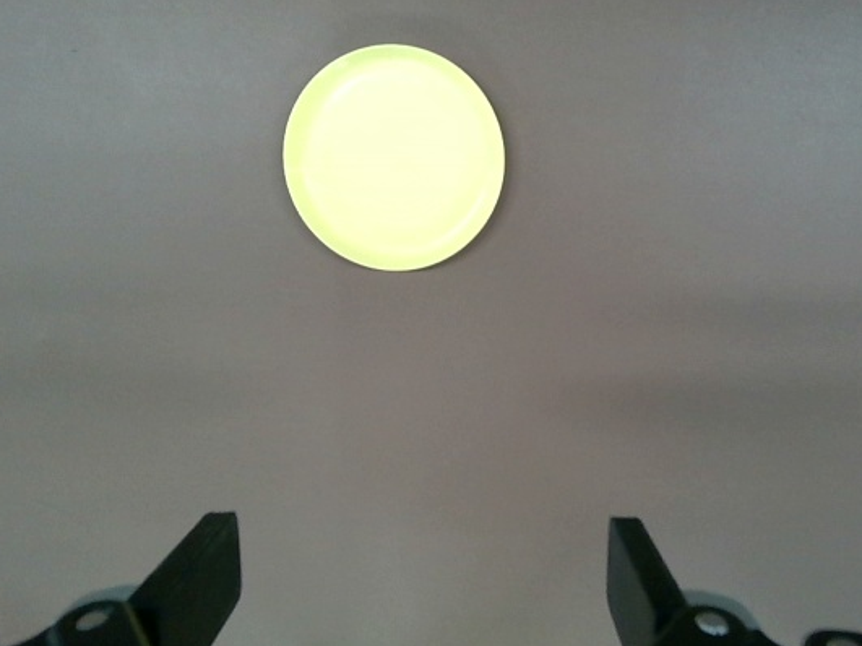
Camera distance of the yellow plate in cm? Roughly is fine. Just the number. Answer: 54
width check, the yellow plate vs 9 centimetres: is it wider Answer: Yes.
